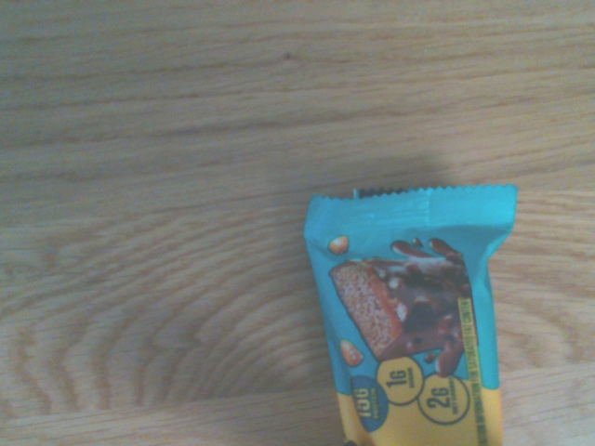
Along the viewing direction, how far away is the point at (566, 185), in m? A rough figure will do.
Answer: Around 0.17 meters
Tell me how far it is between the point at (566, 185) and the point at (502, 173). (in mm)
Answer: Around 20 millimeters
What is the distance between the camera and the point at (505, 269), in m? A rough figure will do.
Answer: Around 0.16 meters
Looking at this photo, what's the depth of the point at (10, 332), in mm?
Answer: Around 149 millimeters
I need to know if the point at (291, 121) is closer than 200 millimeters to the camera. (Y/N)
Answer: Y
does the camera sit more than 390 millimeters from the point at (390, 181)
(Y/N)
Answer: N
